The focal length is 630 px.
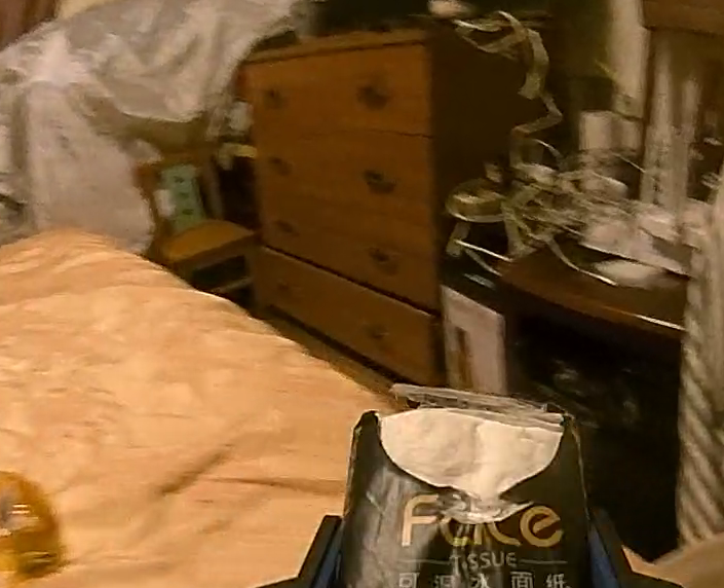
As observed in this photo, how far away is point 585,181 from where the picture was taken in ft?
3.68

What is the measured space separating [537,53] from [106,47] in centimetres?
137.6

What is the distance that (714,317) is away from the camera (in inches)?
29.36

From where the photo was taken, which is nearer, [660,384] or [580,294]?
[660,384]

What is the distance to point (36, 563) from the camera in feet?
1.17

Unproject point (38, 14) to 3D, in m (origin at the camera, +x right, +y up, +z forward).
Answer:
(-1.341, 1.154, 2.133)

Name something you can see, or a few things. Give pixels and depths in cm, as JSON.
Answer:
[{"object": "orange bedspread", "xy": [102, 420], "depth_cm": 52.5}, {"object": "black tissue pack", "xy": [463, 554], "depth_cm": 9.7}, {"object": "cluttered low table", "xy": [597, 287], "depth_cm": 94.7}, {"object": "wooden dresser", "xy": [349, 197], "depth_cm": 148.2}, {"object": "yellow wrapper", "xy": [23, 535], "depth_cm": 35.0}]

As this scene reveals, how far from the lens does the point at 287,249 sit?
1.82 meters

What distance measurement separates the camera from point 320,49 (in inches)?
55.68

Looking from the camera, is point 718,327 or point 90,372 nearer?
point 90,372

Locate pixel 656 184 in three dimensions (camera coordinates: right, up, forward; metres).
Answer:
(0.510, 0.207, 1.016)

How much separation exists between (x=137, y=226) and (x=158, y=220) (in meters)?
0.08

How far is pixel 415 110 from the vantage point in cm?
120.8

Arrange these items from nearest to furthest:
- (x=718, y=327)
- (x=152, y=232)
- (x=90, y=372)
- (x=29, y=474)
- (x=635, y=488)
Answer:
1. (x=29, y=474)
2. (x=90, y=372)
3. (x=718, y=327)
4. (x=635, y=488)
5. (x=152, y=232)

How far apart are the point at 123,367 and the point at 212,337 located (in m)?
0.10

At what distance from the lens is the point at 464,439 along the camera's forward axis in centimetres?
11.7

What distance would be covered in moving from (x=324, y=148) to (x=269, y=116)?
0.28 m

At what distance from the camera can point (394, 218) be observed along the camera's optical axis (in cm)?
136.5
